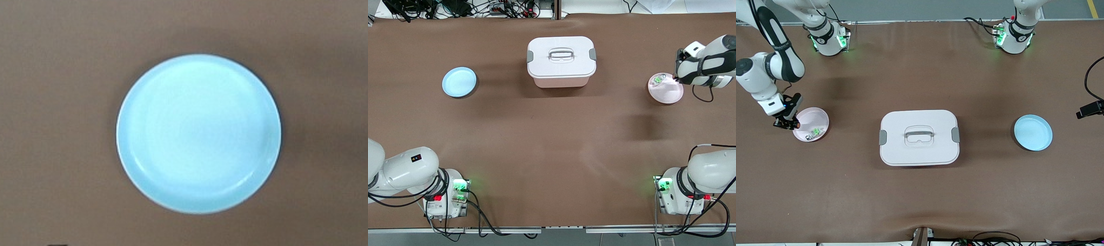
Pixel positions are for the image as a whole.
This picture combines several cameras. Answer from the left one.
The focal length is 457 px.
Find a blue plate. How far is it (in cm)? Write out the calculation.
Position in the image: (197, 133)
Edges: (117, 134), (281, 134)
Apparent size = 281 - 117 = 164 px
Physical size ≈ 18.7 cm
Distance = focal length × physical size / apparent size = 457 × 18.7 / 164 = 52.1 cm
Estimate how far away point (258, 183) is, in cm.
53.2
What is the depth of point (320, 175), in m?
0.56
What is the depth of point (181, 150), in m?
0.53
